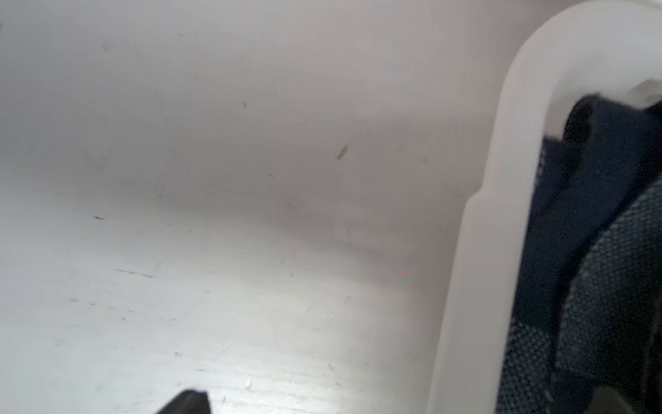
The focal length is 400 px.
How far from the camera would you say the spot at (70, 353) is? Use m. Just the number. 0.199
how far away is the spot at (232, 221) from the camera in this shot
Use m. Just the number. 0.200
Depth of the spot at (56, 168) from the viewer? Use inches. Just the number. 7.9
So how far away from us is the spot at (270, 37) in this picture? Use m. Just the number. 0.201
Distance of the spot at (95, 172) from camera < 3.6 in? No.
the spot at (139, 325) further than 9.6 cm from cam Yes.
